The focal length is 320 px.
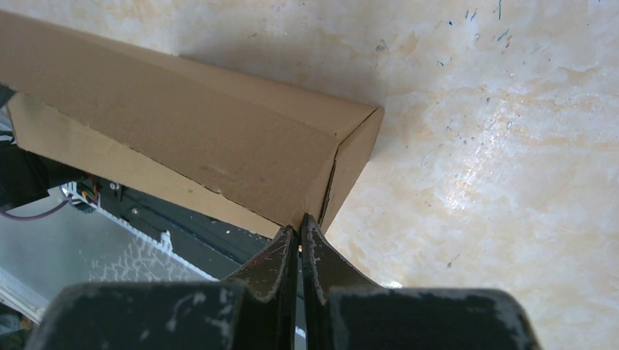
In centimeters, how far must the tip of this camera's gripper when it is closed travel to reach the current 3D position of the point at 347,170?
6.1

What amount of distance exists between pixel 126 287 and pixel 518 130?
13.13 inches

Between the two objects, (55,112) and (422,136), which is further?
(422,136)

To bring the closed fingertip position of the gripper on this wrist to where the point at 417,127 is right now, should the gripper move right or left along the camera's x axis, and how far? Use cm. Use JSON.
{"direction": "right", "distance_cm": 11.2}

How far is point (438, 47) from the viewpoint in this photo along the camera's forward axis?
11.28 inches

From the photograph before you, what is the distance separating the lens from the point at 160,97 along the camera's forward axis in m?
0.16

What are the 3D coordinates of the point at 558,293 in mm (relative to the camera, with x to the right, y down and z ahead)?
(257, 120, 322)

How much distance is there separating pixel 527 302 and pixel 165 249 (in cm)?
49.9

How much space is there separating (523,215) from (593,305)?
0.12 m

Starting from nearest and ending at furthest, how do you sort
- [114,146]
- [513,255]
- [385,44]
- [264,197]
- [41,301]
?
[264,197] < [114,146] < [385,44] < [513,255] < [41,301]

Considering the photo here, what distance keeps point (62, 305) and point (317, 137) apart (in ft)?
0.43

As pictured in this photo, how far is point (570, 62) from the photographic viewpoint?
0.26m

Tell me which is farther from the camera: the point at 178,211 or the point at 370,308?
the point at 178,211

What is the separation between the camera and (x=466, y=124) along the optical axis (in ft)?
0.98

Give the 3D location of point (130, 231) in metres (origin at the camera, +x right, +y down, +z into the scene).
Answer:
(-0.301, 0.091, 0.526)

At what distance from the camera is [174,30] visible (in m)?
0.38

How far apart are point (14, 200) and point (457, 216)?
53.5cm

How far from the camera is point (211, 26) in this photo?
1.172 ft

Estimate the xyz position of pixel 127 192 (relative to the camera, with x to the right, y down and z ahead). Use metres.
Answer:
(-0.289, 0.025, 0.498)

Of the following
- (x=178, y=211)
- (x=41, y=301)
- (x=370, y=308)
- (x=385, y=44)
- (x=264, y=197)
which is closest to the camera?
(x=370, y=308)

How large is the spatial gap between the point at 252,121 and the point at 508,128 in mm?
249

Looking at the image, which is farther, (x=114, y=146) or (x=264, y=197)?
(x=114, y=146)

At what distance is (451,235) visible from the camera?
341 millimetres

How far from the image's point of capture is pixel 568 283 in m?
0.32

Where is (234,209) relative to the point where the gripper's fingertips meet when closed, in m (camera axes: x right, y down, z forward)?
(-0.043, 0.000, 0.048)

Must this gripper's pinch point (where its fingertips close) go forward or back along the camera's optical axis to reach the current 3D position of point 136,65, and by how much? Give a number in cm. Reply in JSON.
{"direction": "forward", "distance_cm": 3.3}

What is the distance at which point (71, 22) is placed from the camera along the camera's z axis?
42.8cm
